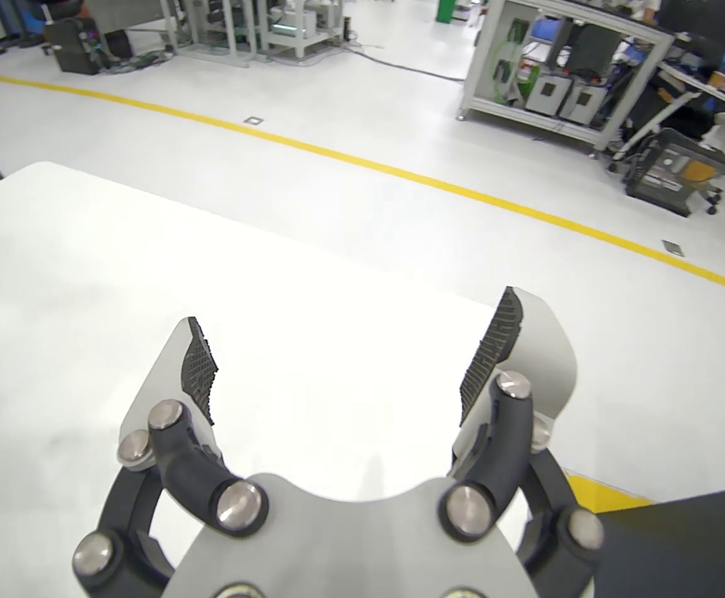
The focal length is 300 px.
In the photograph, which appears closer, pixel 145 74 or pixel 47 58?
pixel 145 74

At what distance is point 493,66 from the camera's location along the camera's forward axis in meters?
2.28

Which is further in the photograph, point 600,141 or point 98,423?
point 600,141

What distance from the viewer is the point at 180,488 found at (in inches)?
2.53

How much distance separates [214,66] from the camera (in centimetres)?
294.8

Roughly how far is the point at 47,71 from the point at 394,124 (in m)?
3.70

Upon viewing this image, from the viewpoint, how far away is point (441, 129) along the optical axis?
2408 millimetres

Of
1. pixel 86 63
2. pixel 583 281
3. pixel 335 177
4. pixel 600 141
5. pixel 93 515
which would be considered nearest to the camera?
pixel 93 515

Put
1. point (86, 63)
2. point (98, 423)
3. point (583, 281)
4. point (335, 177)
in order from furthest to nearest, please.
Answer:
point (86, 63) > point (335, 177) > point (583, 281) > point (98, 423)

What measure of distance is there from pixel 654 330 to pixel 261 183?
7.027 ft

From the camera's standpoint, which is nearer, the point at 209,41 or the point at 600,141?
the point at 600,141

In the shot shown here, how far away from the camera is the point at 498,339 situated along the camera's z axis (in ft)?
0.32

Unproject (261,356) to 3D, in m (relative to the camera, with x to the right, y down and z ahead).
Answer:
(-0.126, 0.071, 0.363)

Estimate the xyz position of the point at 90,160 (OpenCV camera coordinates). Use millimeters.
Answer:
(-1714, -866, 1801)

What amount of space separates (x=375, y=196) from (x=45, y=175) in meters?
1.41

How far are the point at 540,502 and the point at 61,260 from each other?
62.2 centimetres

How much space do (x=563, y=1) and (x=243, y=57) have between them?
292.3cm

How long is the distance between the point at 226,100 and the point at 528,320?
310.8cm

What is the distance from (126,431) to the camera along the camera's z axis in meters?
0.08

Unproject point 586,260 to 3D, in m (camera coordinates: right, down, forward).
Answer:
(1.172, -0.197, 1.572)

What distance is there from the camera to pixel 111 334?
1.190 feet

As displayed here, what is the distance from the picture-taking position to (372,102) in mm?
2626

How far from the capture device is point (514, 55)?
2206 mm
